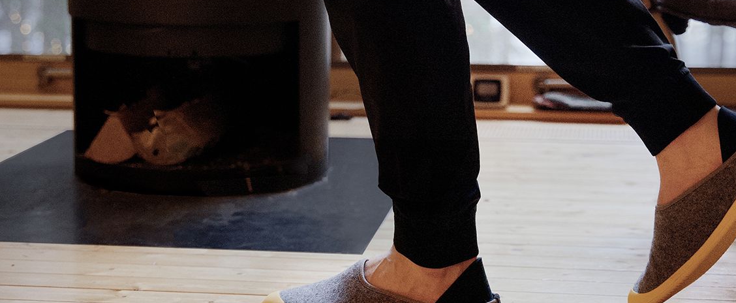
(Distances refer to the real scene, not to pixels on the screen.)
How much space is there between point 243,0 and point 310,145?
32 cm

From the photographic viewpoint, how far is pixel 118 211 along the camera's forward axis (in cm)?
179

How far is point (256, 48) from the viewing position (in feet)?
6.25

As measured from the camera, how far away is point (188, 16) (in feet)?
6.05

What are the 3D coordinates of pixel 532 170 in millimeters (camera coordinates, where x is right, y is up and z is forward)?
(342, -40, 2195)

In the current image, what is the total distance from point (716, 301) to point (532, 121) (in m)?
1.48

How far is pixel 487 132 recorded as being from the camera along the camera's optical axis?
2.64m

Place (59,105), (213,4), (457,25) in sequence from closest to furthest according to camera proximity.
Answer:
1. (457,25)
2. (213,4)
3. (59,105)

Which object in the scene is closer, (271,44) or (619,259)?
(619,259)

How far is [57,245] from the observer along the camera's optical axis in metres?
1.59

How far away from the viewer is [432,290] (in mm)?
1178

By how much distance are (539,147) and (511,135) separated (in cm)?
17

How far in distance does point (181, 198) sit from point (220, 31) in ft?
1.01

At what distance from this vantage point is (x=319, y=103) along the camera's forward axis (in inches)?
80.1

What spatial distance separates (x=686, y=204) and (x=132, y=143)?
45.0 inches

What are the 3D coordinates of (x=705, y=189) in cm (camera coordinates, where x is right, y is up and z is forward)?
(38, -4, 119)

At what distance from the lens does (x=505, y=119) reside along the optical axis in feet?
9.32

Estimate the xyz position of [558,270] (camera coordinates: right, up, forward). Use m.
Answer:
(0.27, -0.17, 1.48)

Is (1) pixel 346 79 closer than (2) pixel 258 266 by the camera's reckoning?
No

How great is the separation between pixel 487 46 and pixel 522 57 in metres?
0.11

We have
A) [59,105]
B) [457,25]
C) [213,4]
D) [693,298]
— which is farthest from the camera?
[59,105]

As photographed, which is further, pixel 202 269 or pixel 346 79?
pixel 346 79

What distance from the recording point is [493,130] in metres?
2.67
